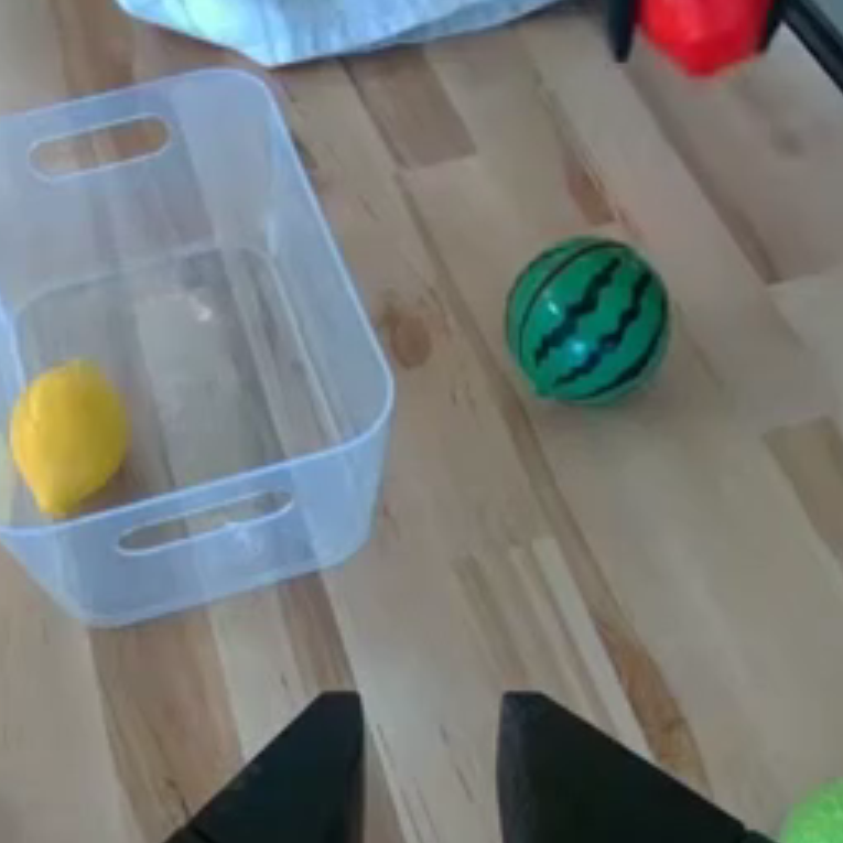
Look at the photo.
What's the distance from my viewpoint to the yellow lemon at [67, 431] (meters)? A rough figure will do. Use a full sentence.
From where the picture was taken, the yellow lemon at [67, 431] is about 0.39 m away.

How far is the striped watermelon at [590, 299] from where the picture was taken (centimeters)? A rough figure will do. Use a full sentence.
From the viewpoint of this photo, the striped watermelon at [590, 299] is 39 cm away.

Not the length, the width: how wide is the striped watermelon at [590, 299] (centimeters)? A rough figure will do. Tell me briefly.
The striped watermelon at [590, 299] has a width of 6 cm.

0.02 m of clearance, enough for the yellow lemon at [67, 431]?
No.

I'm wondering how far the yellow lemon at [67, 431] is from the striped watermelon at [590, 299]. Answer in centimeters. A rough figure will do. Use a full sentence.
The segment joining the striped watermelon at [590, 299] and the yellow lemon at [67, 431] has a length of 20 cm.

